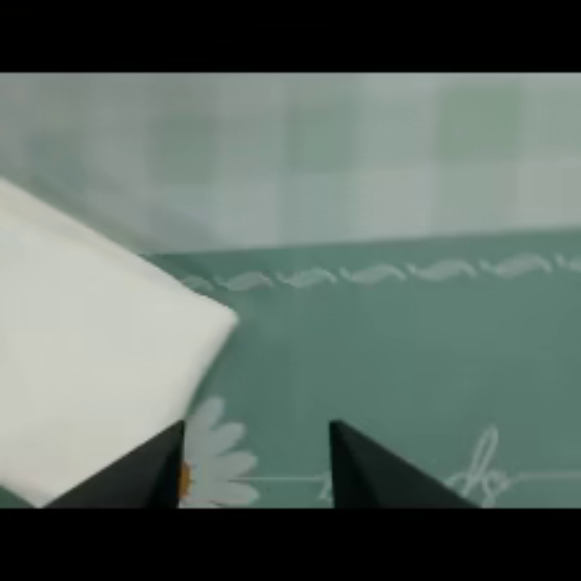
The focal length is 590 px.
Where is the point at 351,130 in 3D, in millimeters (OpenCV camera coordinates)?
(54, -105, 326)

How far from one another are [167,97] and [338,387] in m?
0.199

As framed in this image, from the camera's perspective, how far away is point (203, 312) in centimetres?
33.3

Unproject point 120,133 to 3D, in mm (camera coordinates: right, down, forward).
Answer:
(-81, -116, 364)

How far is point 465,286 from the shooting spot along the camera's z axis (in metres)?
0.315

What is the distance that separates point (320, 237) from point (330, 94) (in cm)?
7.8

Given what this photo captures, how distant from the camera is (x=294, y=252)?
33.8 cm

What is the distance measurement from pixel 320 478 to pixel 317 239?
0.451 ft

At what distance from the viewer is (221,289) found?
35.2 centimetres

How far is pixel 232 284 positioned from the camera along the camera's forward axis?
349 mm

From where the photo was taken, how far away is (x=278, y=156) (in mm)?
338

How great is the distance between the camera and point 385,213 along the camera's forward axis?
324 mm

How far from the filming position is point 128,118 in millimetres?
362

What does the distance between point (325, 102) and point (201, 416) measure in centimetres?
19.5

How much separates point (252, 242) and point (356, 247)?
60 millimetres

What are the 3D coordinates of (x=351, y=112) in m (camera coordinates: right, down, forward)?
(0.054, -0.115, 0.325)

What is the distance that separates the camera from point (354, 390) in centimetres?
33.2

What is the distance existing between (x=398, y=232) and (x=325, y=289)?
0.050 metres
